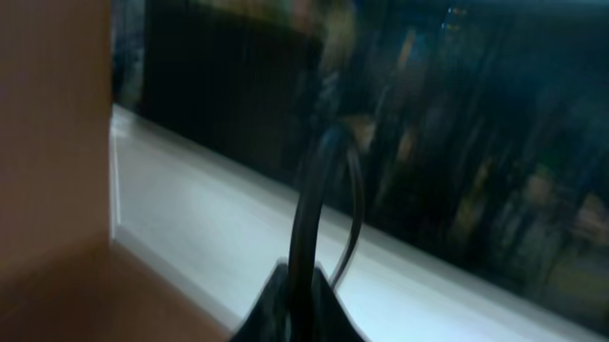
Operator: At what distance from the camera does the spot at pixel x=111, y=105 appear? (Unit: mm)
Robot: roughly 838 millimeters
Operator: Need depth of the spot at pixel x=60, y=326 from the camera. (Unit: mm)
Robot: roughly 713 millimeters
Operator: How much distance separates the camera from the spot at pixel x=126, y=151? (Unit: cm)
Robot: roughly 89.1 centimeters
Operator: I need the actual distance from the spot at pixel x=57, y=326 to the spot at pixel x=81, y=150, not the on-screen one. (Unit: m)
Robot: roughly 0.430 meters
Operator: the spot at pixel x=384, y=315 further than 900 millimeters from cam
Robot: no
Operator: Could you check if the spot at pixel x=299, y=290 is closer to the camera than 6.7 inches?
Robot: yes
